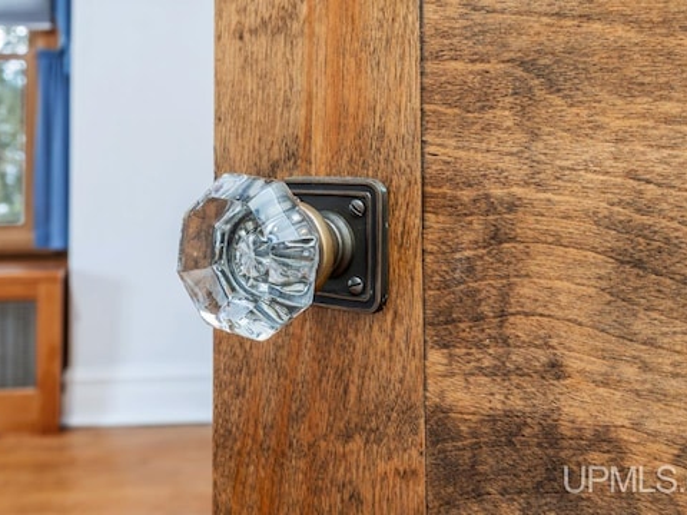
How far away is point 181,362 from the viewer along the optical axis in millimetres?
1905

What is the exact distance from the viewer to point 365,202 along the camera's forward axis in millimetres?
264

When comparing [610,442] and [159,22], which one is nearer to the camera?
[610,442]

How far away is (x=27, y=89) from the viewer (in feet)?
6.84

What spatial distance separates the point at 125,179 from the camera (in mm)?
1863

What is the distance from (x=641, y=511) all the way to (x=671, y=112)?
15 cm

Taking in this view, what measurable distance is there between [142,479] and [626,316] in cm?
143

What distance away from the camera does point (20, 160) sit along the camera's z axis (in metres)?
2.12

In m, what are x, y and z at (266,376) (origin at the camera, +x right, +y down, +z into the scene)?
(-0.04, 0.06, 0.29)

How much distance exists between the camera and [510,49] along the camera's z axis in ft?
0.84

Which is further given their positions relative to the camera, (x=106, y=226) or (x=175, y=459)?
(x=106, y=226)

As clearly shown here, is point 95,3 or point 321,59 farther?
point 95,3

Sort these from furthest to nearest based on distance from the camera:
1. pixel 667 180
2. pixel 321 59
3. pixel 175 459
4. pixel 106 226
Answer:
pixel 106 226 → pixel 175 459 → pixel 321 59 → pixel 667 180

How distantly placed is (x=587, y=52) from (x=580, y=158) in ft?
0.14

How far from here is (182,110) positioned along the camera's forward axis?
1895mm

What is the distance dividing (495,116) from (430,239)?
56 millimetres

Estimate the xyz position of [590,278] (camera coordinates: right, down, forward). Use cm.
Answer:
(9, 1, 24)

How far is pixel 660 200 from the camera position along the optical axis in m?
0.24

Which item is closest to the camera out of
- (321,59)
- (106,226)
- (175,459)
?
(321,59)

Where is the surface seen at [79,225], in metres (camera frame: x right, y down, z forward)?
(-0.81, -0.10, 1.84)

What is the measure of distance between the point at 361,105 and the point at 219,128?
0.08 metres

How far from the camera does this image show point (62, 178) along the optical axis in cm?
197

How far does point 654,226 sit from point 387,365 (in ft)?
0.38
